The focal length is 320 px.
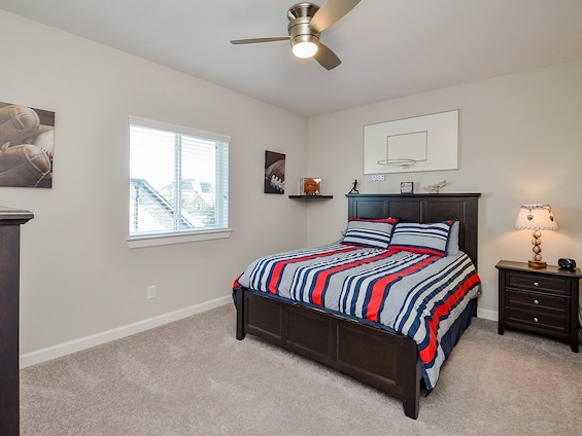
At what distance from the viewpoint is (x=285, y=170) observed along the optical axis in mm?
4642

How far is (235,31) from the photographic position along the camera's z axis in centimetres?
249

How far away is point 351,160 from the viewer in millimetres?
4573

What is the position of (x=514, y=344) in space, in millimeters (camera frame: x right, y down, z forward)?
(1952, 1115, 2927)

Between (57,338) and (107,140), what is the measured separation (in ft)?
5.52

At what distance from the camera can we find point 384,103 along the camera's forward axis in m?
4.26

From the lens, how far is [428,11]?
2.28m

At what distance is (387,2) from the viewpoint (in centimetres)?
217

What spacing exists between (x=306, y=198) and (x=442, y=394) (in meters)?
3.12

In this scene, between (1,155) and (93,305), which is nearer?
(1,155)

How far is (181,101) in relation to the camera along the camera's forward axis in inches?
130

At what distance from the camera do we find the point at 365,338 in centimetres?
214

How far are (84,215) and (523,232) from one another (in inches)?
164

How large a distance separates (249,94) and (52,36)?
2.02 meters

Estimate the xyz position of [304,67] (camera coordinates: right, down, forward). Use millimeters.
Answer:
(125, -1467, 3150)

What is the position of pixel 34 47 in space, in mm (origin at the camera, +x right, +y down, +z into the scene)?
(-1918, -1273, 2323)

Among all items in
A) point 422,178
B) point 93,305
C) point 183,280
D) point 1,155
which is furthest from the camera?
point 422,178

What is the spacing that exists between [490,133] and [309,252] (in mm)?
2338

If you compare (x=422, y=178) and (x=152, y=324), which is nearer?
(x=152, y=324)

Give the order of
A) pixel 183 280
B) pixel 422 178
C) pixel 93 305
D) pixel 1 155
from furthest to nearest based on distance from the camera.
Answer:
1. pixel 422 178
2. pixel 183 280
3. pixel 93 305
4. pixel 1 155

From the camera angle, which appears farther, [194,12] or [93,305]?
[93,305]

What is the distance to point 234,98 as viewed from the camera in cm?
384

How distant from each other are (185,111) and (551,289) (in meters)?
3.81
